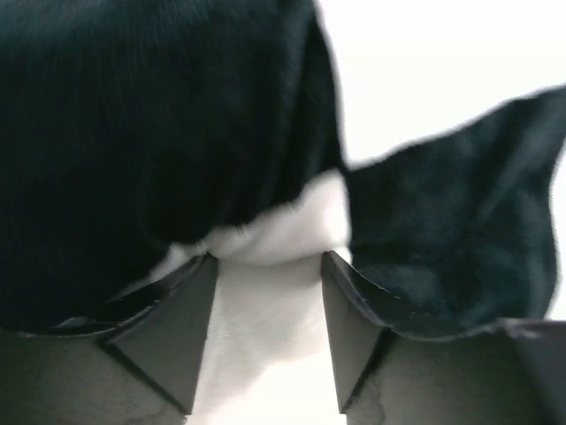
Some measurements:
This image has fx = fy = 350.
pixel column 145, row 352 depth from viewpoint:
7.3cm
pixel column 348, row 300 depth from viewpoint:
8.9cm
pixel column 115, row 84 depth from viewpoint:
9.3cm
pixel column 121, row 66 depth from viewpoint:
9.3cm
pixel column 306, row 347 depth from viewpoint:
14.8cm
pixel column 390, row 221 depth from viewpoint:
14.1cm
